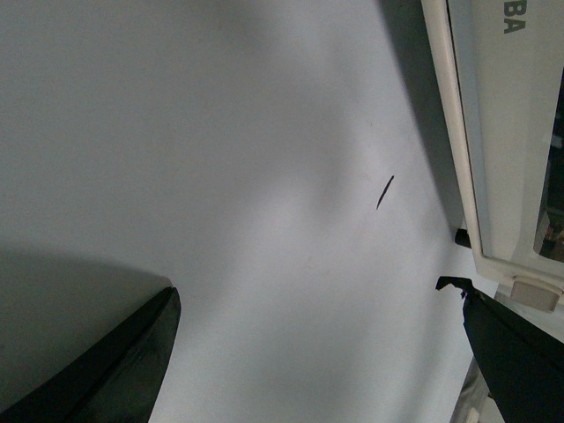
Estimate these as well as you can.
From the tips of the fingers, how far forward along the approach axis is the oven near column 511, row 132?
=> 7.3 cm
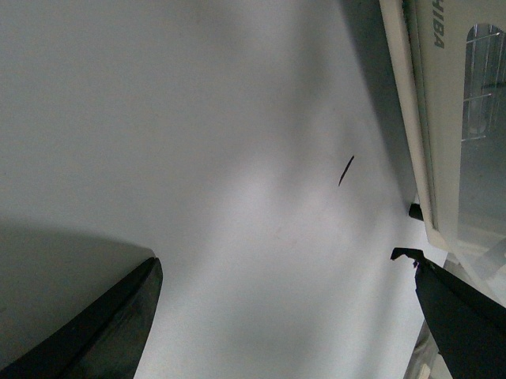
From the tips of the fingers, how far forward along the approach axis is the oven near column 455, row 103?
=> 7.3 cm
